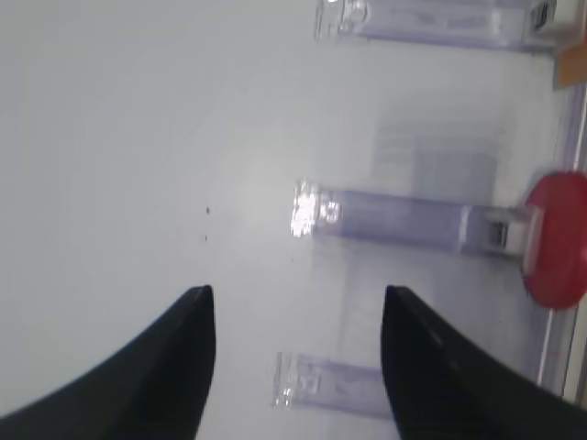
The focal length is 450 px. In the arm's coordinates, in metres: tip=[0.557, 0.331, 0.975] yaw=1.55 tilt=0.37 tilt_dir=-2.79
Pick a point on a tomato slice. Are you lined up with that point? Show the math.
Tomato slice: at (554, 237)
Spot straight below the gripper: (332, 229)
Gap right in the picture ≈ 0.123 m
Gap up in the picture ≈ 0.003 m
Picture right, in the arm's axes = (cos(yaw), sin(yaw)) = (cos(1.55), sin(1.55)) = (0.021, 1.000)
Picture up, in the arm's axes = (-sin(yaw), cos(yaw)) = (-1.000, 0.021)
Move = gap right · picture right + gap up · picture up = 0.123 · (0.021, 1.000) + 0.003 · (-1.000, 0.021) = (0.000, 0.123) m
Target = tip + move = (0.557, 0.331) + (0.000, 0.123) = (0.557, 0.454) m
Length of the move = √(0.000² + 0.123²) = 0.123 m
Lined up (within 0.02 m)? 0.123 ≥ 0.02, so no
